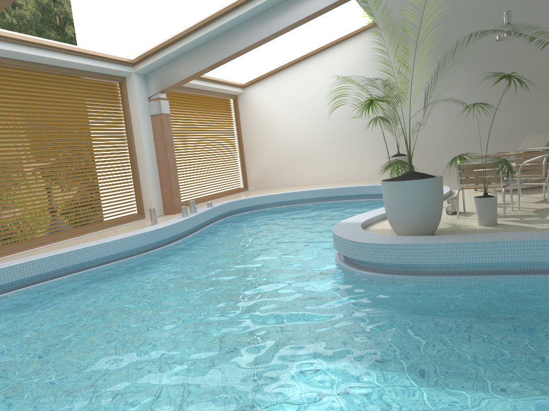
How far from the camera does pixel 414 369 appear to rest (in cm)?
278

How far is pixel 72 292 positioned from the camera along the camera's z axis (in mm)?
5533

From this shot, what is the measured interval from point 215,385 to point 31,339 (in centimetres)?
209

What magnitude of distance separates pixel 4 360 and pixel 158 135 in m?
7.19

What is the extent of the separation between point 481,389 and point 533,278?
2099mm

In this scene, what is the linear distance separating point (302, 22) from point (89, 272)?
5.86 metres

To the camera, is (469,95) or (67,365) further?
(469,95)

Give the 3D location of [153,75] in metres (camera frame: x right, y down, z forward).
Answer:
(-2.58, -2.78, 10.12)

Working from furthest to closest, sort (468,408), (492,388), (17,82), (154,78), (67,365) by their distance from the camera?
(154,78), (17,82), (67,365), (492,388), (468,408)

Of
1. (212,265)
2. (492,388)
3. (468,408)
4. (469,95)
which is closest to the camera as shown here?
(468,408)

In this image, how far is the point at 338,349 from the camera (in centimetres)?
316

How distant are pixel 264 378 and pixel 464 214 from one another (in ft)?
14.3

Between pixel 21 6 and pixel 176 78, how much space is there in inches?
475

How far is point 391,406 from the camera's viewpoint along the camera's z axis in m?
2.42

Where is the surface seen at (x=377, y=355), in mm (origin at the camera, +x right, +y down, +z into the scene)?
(655, 951, 3017)

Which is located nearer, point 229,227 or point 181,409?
point 181,409

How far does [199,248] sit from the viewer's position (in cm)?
741

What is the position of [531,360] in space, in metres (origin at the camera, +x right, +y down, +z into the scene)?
(1.47, 0.89, 2.72)

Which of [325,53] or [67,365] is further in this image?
[325,53]

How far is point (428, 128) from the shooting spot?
509 inches

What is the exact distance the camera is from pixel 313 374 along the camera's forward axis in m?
2.86

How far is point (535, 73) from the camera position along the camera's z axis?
11.8 meters

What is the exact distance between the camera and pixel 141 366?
3.24 metres
